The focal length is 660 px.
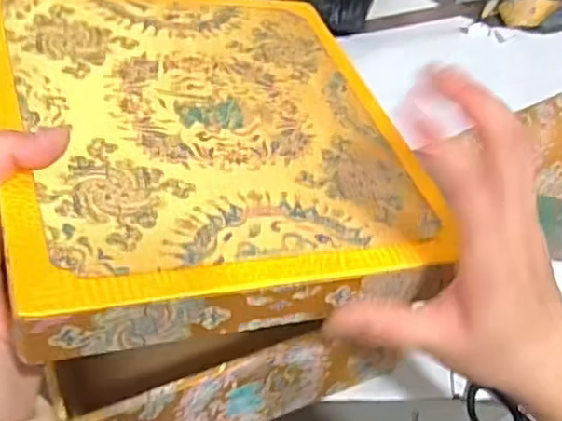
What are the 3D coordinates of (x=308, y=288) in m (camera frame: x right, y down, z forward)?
(0.013, 0.037, 0.306)

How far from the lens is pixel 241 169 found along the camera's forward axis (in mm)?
343

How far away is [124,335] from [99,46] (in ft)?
0.613

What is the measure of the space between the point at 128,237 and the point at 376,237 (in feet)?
0.397

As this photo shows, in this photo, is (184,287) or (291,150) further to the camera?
(291,150)

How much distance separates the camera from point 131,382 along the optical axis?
478 millimetres

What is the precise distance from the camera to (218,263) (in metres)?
0.294

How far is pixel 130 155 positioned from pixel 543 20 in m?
0.614

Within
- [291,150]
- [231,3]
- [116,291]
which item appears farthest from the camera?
[231,3]

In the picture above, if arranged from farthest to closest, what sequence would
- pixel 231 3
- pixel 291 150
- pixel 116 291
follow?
pixel 231 3
pixel 291 150
pixel 116 291

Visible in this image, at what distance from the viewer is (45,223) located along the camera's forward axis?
0.287 m

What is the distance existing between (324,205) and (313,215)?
0.011m

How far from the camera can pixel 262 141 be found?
0.364m

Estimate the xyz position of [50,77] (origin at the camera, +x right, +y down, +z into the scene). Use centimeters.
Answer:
(-11.9, -6.8, 36.1)

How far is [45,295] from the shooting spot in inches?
10.38

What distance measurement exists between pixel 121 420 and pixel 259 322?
0.407 feet

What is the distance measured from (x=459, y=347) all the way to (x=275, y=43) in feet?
0.788

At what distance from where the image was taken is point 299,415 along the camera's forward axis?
1150 millimetres

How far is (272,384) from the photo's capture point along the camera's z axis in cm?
42.4

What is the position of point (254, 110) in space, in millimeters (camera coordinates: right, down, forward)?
(-14, -55, 383)

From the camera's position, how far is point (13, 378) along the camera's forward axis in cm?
28.8

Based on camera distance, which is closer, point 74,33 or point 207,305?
point 207,305
